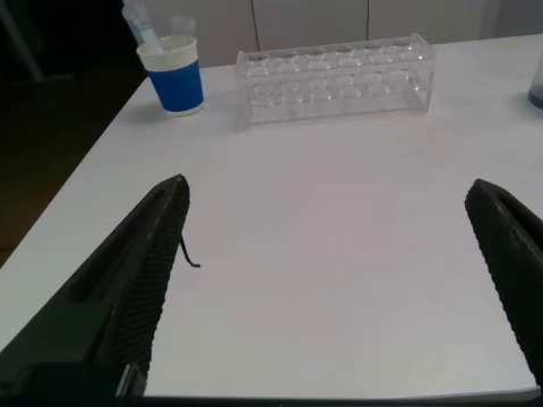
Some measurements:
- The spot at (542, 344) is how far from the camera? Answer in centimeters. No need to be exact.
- approx. 8 cm
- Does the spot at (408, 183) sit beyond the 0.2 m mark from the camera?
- yep
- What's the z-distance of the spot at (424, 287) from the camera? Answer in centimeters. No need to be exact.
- approx. 26 cm
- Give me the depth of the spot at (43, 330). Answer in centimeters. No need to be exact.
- approx. 7 cm
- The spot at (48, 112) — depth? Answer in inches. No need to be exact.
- approx. 103 in
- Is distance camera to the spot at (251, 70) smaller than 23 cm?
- nope
